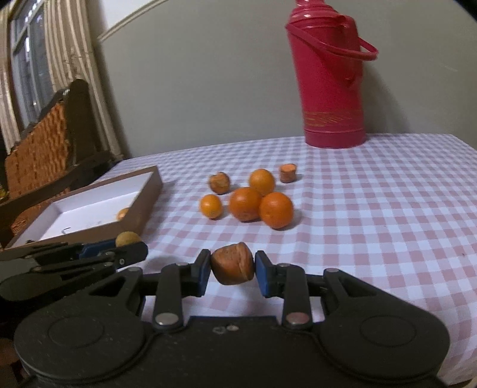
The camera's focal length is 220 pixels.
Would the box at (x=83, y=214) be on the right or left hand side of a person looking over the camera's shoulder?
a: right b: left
b
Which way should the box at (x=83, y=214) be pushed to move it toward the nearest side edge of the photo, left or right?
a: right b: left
b
